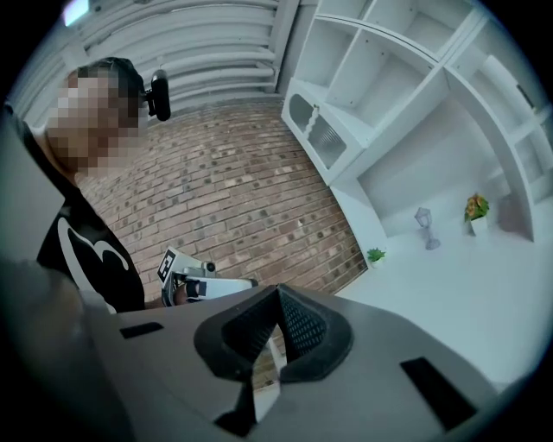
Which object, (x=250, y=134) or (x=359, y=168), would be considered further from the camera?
(x=250, y=134)

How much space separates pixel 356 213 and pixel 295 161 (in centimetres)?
52.4

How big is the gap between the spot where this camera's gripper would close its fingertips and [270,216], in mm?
604

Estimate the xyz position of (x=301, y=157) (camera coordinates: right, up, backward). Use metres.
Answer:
(0.168, 0.455, -0.888)

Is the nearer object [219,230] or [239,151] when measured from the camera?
[219,230]

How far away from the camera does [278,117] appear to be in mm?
1002

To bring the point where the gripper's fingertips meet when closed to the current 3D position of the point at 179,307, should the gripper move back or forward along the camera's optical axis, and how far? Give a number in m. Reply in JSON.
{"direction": "back", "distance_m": 0.050}

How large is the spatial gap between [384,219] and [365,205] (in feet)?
0.57

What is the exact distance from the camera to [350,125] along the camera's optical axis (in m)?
0.45

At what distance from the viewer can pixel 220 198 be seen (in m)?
0.68

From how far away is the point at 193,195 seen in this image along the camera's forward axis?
0.65 m

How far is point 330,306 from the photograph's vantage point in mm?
66

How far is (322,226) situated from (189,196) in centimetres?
78.2

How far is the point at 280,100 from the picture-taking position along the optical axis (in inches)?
44.36

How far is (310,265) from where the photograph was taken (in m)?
0.67

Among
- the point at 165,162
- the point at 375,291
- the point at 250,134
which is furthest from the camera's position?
the point at 250,134

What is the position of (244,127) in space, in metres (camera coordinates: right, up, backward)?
(-0.264, 0.726, -0.880)

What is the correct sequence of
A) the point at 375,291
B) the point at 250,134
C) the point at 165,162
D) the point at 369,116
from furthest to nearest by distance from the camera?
the point at 250,134 > the point at 165,162 > the point at 369,116 > the point at 375,291

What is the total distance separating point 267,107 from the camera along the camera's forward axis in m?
1.03

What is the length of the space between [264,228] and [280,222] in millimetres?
92

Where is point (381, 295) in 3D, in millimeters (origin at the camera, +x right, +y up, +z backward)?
(356, -260, -343)

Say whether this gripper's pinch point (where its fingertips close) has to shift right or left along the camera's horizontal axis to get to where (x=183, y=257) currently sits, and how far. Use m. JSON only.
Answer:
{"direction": "left", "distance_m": 0.153}

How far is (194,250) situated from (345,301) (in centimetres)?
67.8

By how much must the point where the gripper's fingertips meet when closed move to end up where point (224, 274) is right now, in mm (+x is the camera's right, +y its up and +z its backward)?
(-247, -203, -462)

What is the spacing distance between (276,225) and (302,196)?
10.10 inches

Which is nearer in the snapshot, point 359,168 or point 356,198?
point 359,168

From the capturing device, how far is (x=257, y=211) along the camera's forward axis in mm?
695
